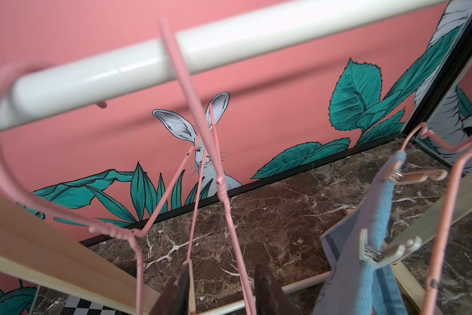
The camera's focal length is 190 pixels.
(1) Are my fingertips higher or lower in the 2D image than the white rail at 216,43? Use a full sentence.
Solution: The fingertips are lower in the 2D image.
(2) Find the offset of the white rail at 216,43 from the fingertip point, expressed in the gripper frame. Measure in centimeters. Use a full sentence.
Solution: Measured from the fingertips in the gripper frame, the white rail at 216,43 lies 0.1 cm left, 9.3 cm up and 1.2 cm forward.
